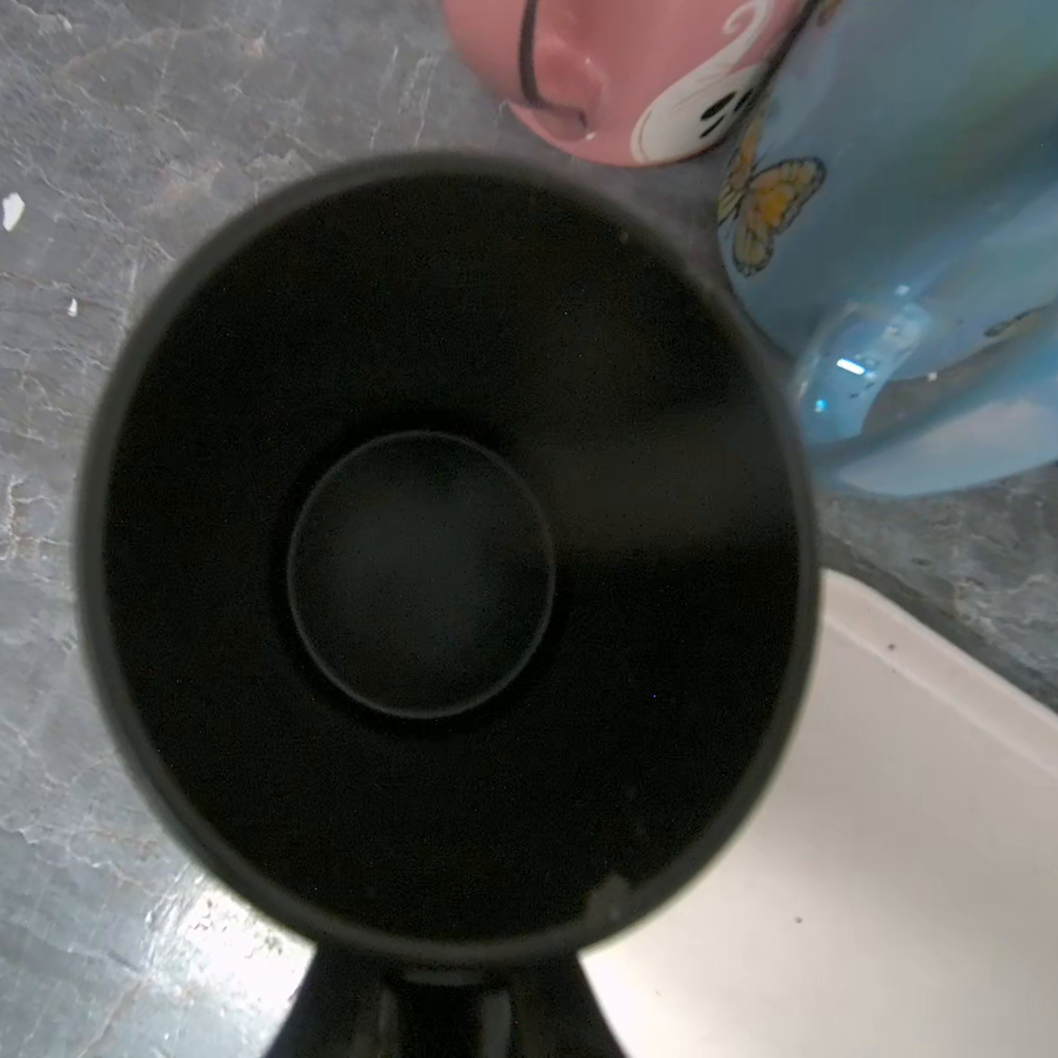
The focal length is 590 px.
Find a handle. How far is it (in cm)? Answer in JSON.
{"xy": [368, 1011], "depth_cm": 6.1}
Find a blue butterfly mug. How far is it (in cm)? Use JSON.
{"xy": [1026, 204], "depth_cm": 9.1}
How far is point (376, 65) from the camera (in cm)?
17.7
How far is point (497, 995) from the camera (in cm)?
6.6
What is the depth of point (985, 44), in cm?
8.5
